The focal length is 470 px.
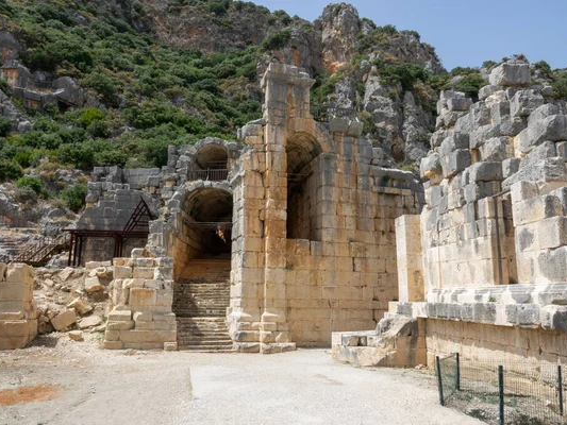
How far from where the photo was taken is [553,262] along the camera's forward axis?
19.1 ft

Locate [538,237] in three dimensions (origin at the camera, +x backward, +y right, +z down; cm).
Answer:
(-615, 326, 32)

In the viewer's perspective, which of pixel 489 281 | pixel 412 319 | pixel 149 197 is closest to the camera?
pixel 489 281

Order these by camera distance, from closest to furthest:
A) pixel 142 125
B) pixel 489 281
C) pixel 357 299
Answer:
1. pixel 489 281
2. pixel 357 299
3. pixel 142 125

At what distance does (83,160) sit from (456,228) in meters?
30.8

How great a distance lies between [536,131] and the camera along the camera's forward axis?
697 centimetres

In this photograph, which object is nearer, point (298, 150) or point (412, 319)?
point (412, 319)

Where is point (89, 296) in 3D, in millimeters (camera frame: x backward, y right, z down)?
(-13465, -5562, 2429)

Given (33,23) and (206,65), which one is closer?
(33,23)

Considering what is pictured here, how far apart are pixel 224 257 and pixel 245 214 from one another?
8.94 meters

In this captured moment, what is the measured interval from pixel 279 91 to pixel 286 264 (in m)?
5.34

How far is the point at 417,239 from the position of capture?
32.5 feet

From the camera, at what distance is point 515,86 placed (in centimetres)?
805

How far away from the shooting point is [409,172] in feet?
53.6

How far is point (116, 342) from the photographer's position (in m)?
11.6

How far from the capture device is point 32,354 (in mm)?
10416

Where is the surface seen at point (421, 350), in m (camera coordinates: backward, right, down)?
(-9.09, 2.63, 2.62)

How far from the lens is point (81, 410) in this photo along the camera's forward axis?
617cm

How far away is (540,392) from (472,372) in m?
1.00

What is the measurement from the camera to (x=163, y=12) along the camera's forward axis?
73684 mm

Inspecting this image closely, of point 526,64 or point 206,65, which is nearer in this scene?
point 526,64

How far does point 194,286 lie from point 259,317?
402 centimetres

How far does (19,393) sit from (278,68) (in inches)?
440
